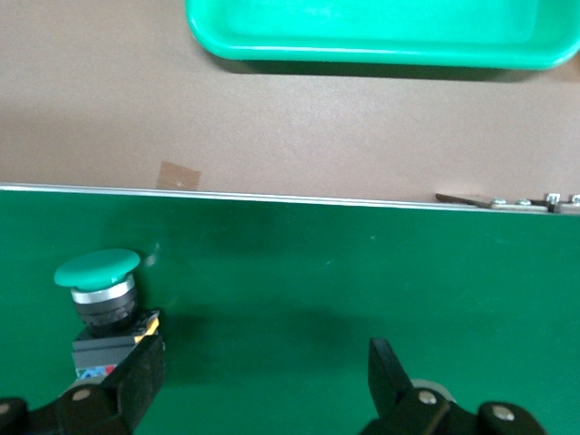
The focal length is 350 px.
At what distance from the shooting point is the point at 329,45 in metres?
0.220

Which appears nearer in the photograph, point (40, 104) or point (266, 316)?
point (266, 316)

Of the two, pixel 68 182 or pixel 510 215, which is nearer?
pixel 510 215

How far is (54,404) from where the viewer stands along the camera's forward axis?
0.338ft

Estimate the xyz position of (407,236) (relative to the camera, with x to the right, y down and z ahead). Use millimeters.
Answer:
(63, 10, 192)

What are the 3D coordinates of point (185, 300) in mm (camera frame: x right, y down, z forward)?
(-60, 46, 198)

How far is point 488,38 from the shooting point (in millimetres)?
239

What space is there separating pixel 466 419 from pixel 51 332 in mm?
214

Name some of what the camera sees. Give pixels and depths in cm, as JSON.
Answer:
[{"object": "green-capped button", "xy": [99, 288], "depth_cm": 17.0}]

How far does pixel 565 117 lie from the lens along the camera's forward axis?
25.0 cm

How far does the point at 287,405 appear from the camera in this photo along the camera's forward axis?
0.209m

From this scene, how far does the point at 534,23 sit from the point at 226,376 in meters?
0.306

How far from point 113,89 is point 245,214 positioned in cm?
14.5

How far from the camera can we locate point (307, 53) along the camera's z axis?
0.714 ft

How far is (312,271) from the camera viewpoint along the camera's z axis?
0.195 metres

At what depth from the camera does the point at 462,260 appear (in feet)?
0.640

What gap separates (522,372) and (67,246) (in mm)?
273
